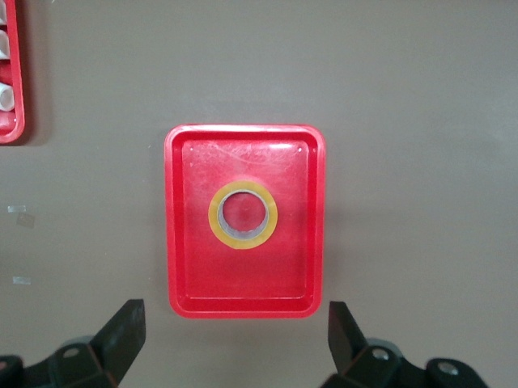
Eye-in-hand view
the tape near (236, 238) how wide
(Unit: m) 0.110 m
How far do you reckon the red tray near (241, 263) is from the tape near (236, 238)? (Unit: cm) 7.6 cm
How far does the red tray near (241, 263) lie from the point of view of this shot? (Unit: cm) 56.1 cm
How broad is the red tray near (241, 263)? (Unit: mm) 262 mm
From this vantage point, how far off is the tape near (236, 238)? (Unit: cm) 50.5 cm
